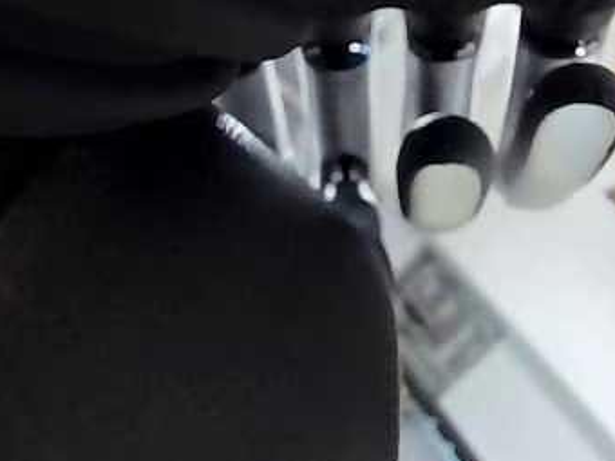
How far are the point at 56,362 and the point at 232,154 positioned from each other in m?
0.037

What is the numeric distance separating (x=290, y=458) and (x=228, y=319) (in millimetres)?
34

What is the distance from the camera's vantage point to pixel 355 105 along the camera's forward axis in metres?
0.133

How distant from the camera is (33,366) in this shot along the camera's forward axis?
6.6 cm

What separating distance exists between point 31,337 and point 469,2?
0.081 metres

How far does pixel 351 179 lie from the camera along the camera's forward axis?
14.3 cm

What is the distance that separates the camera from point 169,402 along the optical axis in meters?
0.067

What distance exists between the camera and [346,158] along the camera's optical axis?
14.2cm

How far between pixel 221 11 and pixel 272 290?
0.037 meters

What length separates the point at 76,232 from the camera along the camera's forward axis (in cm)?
7.2

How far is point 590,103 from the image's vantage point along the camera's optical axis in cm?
11.2

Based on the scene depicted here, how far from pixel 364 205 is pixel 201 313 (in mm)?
77

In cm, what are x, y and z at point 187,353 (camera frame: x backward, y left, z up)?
(-6.9, 1.5, -1.5)

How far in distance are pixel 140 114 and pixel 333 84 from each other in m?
0.066

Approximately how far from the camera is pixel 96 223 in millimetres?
73

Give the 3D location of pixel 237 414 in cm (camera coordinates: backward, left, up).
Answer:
(-7.0, 0.9, -2.3)

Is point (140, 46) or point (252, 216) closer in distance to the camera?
point (140, 46)

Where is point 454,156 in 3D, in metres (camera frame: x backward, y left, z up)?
(-0.123, -0.034, 0.017)

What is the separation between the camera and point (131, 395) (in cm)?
6.6
